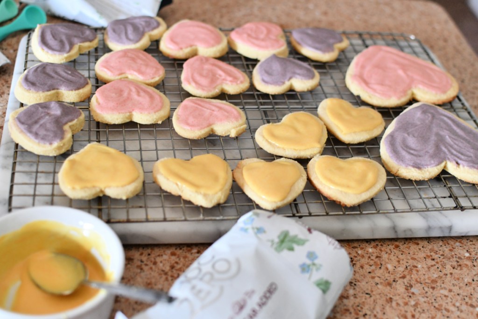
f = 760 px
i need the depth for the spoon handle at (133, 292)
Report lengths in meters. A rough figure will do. 0.47 m
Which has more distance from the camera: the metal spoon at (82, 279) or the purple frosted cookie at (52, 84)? The purple frosted cookie
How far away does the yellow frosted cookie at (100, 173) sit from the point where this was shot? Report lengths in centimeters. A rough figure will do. 57 cm
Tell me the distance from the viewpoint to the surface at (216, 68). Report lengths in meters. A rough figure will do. 0.71 m
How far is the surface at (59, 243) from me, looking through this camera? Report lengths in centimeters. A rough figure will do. 53 cm
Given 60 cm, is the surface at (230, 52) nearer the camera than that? No
